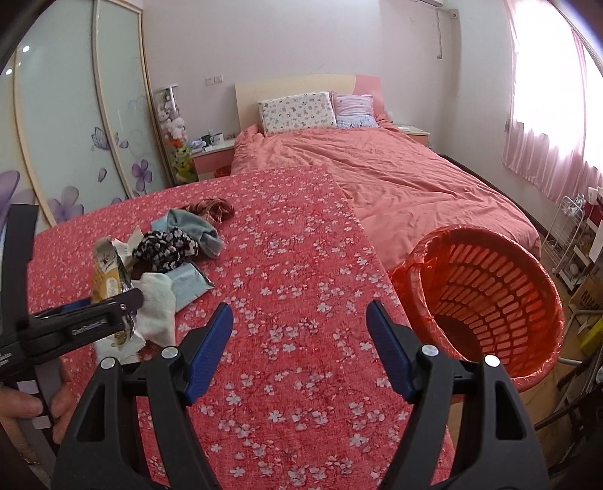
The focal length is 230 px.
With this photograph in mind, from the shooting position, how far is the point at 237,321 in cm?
21.5

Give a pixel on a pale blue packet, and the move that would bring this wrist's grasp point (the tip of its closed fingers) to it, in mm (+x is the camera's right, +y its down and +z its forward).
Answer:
(189, 283), offset (-122, 3, 98)

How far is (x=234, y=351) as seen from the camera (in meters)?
0.19

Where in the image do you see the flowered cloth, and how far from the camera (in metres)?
[302,245], 0.295 metres

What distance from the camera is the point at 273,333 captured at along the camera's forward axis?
0.665 feet

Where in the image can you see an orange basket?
(501, 302)

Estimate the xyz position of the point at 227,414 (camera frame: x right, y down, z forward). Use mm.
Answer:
(-59, 134, 143)

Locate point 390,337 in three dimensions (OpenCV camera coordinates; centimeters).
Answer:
(3.4, 3.5, 8.0)

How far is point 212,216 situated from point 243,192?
122 mm

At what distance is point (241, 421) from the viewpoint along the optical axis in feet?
0.46

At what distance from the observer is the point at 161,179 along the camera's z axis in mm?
1922

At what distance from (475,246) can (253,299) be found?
0.36 meters

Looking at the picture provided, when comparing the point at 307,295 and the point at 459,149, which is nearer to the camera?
the point at 307,295

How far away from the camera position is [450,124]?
2.19m

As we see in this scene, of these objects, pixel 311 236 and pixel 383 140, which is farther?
pixel 383 140

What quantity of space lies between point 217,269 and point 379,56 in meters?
2.62

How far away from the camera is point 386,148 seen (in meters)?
1.44

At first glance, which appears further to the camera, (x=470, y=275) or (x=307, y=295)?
(x=470, y=275)

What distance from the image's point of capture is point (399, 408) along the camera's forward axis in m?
0.14

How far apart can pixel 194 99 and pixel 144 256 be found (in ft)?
7.29
